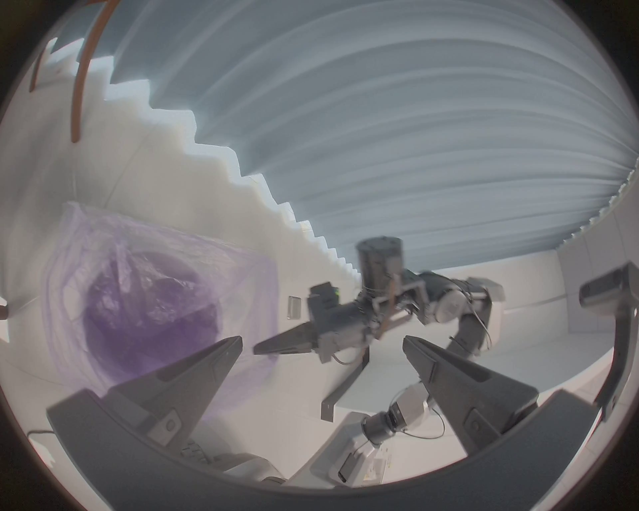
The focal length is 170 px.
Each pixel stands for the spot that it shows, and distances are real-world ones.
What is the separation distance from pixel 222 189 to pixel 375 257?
1.966 feet

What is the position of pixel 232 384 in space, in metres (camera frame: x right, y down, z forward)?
(-0.291, 0.431, 0.459)

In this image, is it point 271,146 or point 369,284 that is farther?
point 271,146

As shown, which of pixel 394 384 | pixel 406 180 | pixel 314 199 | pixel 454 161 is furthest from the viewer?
pixel 394 384

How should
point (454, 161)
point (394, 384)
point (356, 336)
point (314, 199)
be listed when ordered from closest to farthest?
point (356, 336), point (454, 161), point (314, 199), point (394, 384)

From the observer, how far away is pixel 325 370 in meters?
1.05

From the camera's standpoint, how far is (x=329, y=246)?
1293 mm

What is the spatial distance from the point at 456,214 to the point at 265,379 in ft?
4.06

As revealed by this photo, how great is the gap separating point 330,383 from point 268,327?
2.662 feet

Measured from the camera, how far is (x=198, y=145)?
0.45m

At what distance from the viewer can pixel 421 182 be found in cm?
62.0

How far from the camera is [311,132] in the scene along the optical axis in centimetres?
46.2

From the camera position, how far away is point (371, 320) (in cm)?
19.8

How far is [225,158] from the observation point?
0.56 metres

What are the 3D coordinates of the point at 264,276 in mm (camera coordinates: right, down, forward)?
(-229, 83, 691)

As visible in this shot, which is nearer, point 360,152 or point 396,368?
point 360,152

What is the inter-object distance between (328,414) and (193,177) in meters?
1.42

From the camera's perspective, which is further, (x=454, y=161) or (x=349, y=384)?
(x=349, y=384)

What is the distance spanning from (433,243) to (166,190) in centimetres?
143.4

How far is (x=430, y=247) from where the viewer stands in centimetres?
116.6

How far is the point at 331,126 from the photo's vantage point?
1.441 feet

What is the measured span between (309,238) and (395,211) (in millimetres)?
535

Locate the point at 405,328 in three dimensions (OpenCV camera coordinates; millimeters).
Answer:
(987, 832, 1775)
